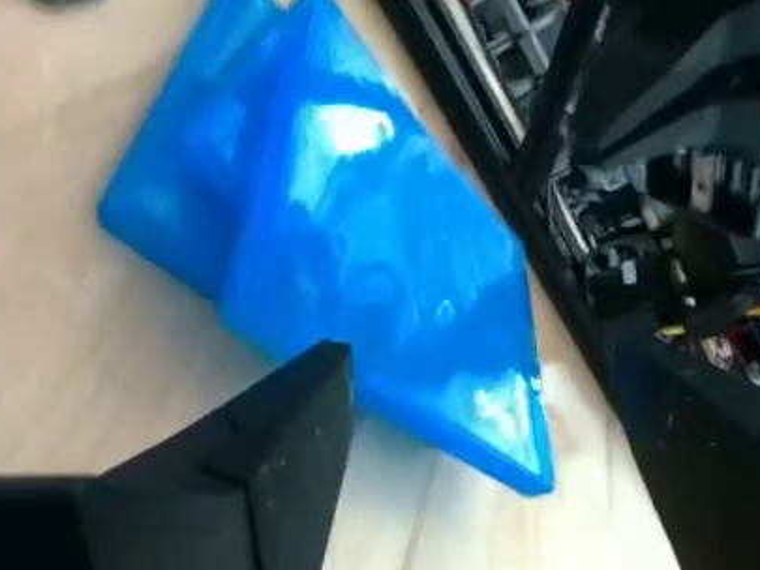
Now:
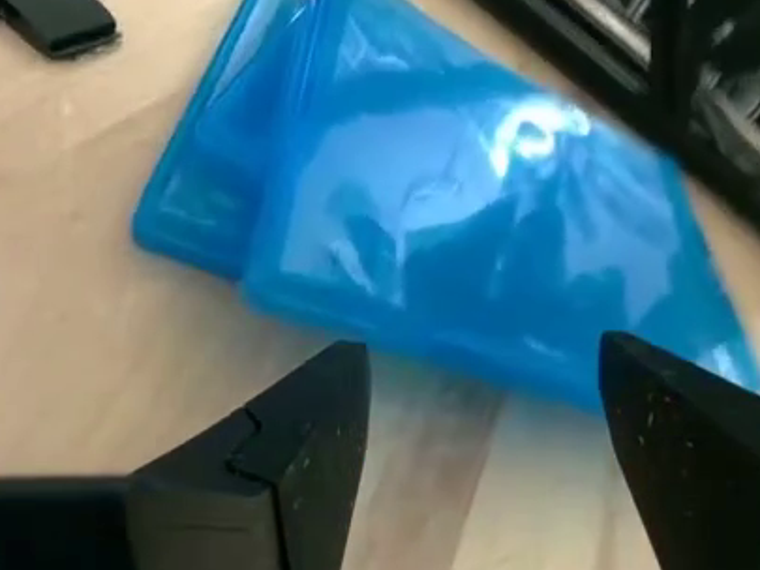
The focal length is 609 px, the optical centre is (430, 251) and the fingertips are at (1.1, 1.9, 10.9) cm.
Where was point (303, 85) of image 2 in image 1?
[277, 108]
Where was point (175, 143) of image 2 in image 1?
[147, 128]
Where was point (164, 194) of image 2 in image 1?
[129, 179]
